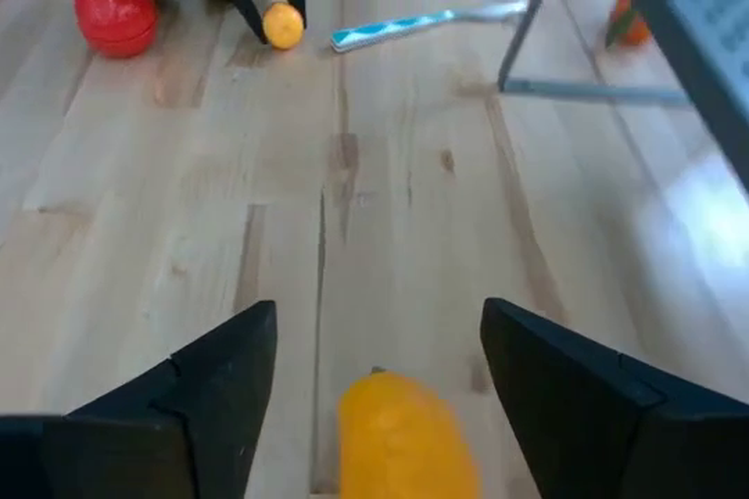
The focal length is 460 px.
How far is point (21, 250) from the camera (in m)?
0.246
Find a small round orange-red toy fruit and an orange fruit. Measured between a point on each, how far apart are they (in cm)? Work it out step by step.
Small round orange-red toy fruit: pixel (107, 32), depth ≈ 31.3 cm
Orange fruit: pixel (289, 36), depth ≈ 34.2 cm
Gap in the image plane ≈ 12.4 cm
Depth gap = 34.2 − 31.3 = 2.9 cm
Distance = √(gap in the image plane² + depth gap²) = √(12.4² + 2.9²) = 12.7 cm
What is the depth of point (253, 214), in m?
0.270
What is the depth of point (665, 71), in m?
0.377
